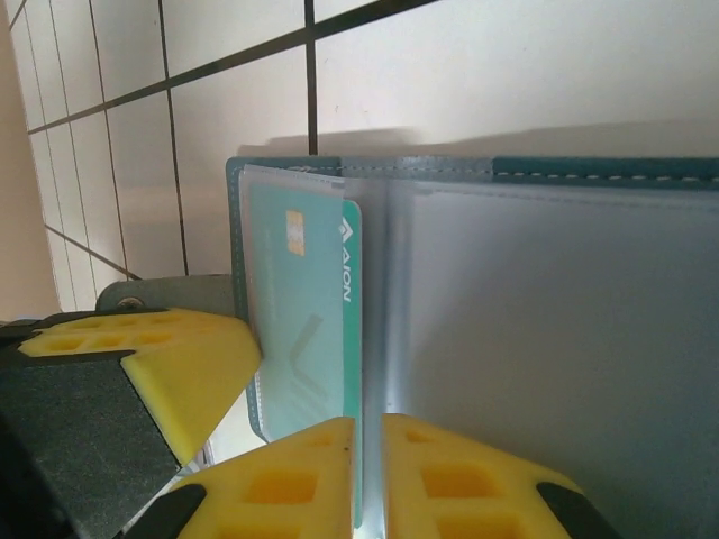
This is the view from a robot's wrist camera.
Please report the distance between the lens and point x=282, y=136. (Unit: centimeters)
It's roughly 13.0 centimeters from the lens.
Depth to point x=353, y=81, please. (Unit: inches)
Close to 4.1 inches.
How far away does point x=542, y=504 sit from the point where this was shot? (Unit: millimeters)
58 millimeters.
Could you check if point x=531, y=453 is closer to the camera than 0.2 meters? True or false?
True
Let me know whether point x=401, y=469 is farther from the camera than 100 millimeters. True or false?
False
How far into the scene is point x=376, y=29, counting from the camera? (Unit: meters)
The depth is 0.097 meters.
